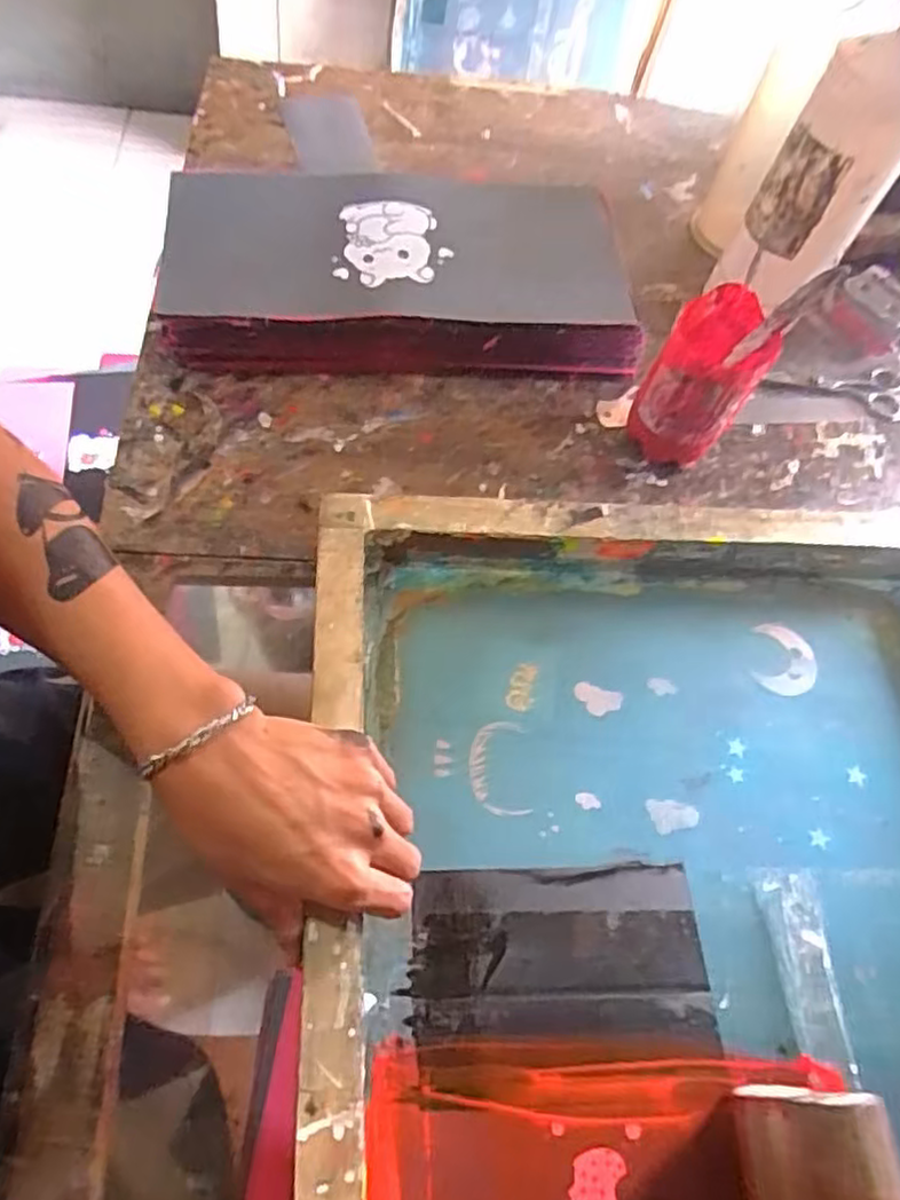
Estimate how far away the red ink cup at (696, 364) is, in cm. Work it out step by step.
Edges: (756, 294), (643, 456)
Physical span ≈ 14.0 cm
Apparent span = √((756 - 643)² + (456 - 294)²) = 198 px
Focal length ≈ 750 px
Distance from the camera = focal length × physical span / apparent span = 750 × 14.0 / 198 = 53.0 cm
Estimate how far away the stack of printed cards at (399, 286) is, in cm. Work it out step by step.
Edges: (157, 268), (626, 277)
Physical span ≈ 37.7 cm
Apparent span = √((626 - 157)² + (277 - 268)²) = 469 px
Distance from the camera = focal length × physical span / apparent span = 750 × 37.7 / 469 = 60.3 cm
